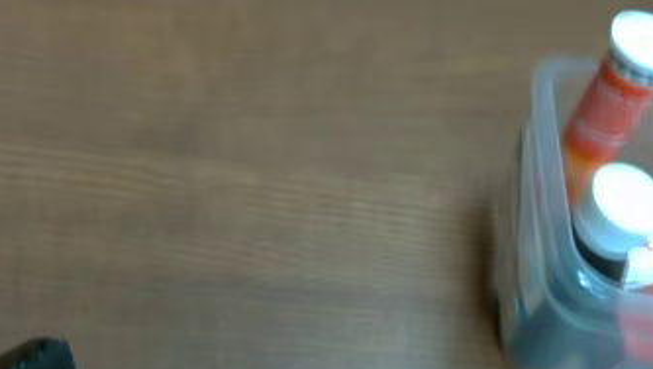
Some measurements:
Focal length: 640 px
the surface at (69, 93) camera distance (centimetres):
38.0
depth at the surface at (618, 203) (centimetres):
23.0
the surface at (118, 67) camera distance (centimetres):
39.7
the surface at (148, 189) range from camera (centimetres):
34.6
camera depth of the surface at (0, 336) (centimetres):
29.1
the surface at (610, 114) z-depth (centimetres):
27.0
sensor-to-surface at (548, 105) distance (centimetres):
28.0
line length the surface at (610, 114) to the surface at (148, 189) (centimetres):
23.4
